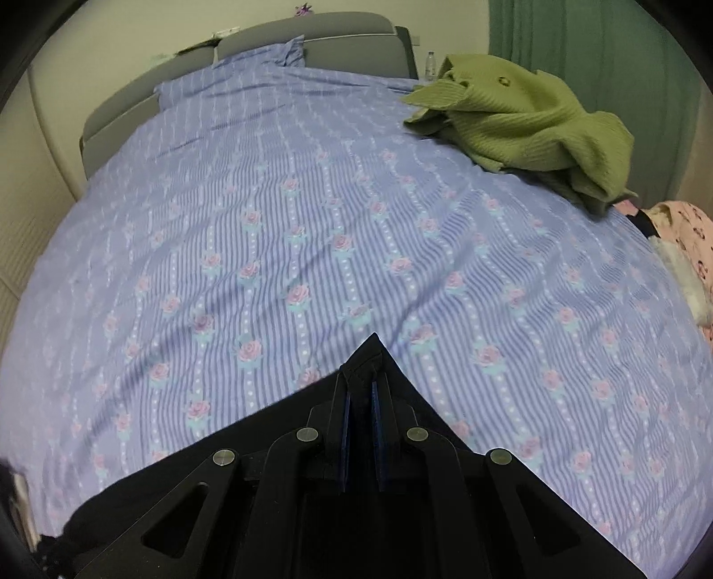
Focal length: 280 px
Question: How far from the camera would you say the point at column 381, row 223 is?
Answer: ~29.3 centimetres.

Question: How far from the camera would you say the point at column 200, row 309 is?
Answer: ~24.1 centimetres.

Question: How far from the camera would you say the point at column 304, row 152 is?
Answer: ~41.7 centimetres.

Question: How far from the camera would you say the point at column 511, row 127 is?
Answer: ~33.3 centimetres.

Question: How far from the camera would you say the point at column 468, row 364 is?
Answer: ~20.4 centimetres.

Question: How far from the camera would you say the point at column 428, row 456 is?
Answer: ~6.4 centimetres.

